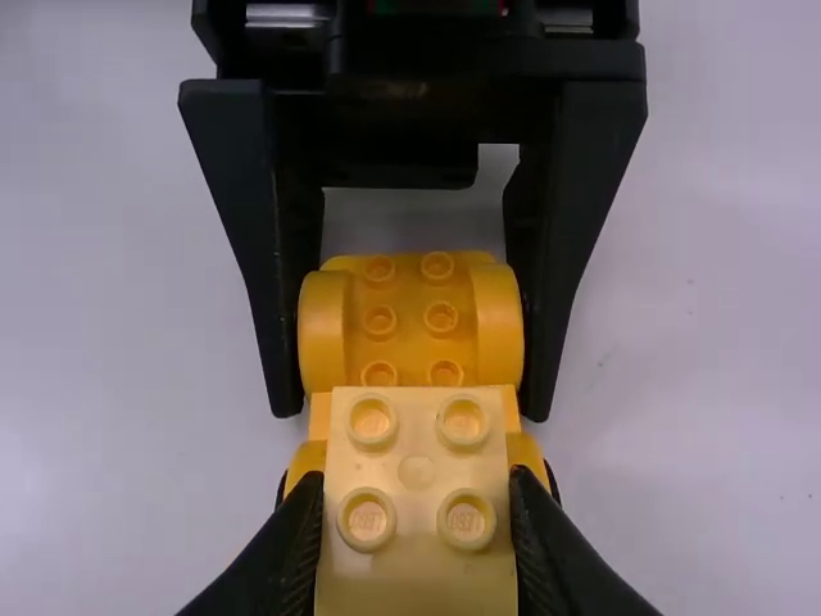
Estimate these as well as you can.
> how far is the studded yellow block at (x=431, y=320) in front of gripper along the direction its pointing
Around 3.6 centimetres forward.
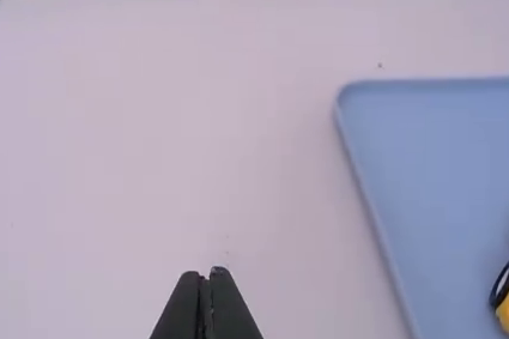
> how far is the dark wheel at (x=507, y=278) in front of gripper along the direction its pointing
Around 10.6 centimetres forward.
